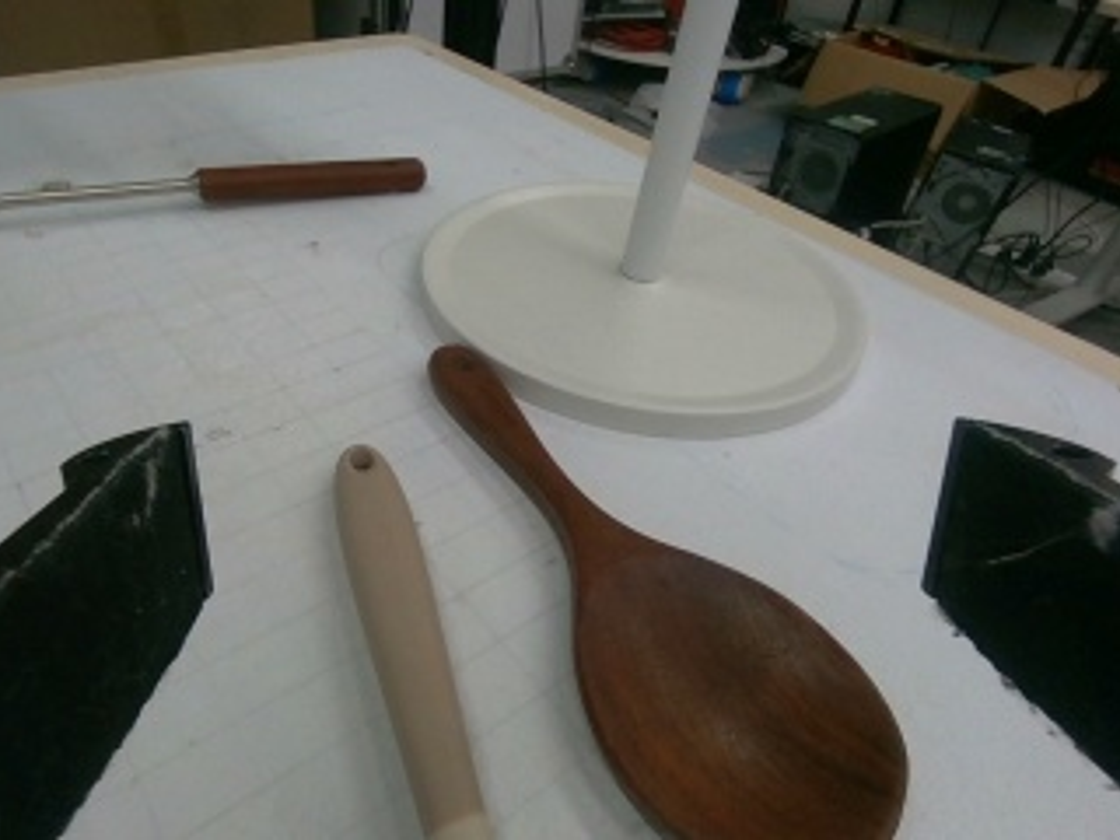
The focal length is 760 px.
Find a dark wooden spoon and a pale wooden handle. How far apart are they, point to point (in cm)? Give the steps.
Dark wooden spoon: pixel (736, 712), depth ≈ 18.8 cm
Pale wooden handle: pixel (386, 575), depth ≈ 21.2 cm
Offset in the image plane ≈ 9.4 cm
Depth offset = 21.2 - 18.8 = 2.4 cm
Straight-line distance = sqrt(offset in the image plane^2 + depth offset^2) = sqrt(9.4^2 + 2.4^2) = 9.7 cm
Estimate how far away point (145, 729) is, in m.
0.188
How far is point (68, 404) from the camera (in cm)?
28.0
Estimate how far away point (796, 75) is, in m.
2.843
